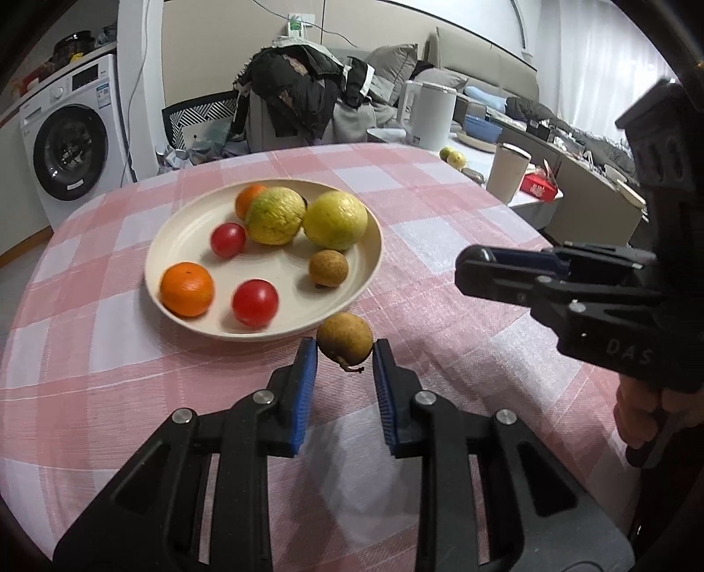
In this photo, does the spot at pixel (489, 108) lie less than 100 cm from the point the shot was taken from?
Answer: No.
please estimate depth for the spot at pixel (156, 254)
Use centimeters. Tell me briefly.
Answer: Estimated at 22.1 cm.
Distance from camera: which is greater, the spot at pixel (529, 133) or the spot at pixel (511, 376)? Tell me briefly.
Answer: Looks like the spot at pixel (529, 133).
